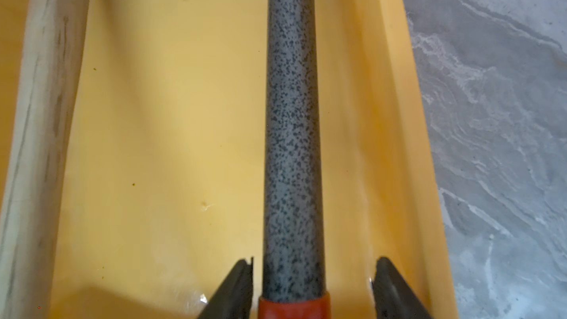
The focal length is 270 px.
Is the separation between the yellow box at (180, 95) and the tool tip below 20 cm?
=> Yes.
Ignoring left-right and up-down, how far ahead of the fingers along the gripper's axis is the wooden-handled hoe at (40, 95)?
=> 2.6 in.
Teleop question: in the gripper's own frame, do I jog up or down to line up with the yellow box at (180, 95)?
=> Up.
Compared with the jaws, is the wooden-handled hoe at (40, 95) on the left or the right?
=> Left.
